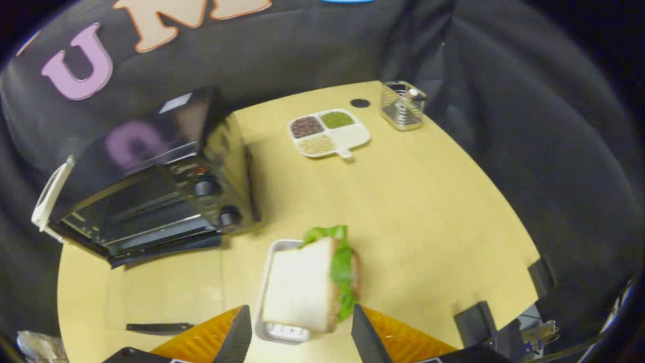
- What's the z-distance of the surface at (148, 258) from the camera?
- about 33.0 centimeters
- What's the z-distance of the surface at (271, 349) from the camera?
- about 24.0 centimeters
- What's the z-distance of the surface at (370, 241) from the camera?
- about 34.3 centimeters
- What's the z-distance of the surface at (315, 158) from the camera?
- about 47.8 centimeters
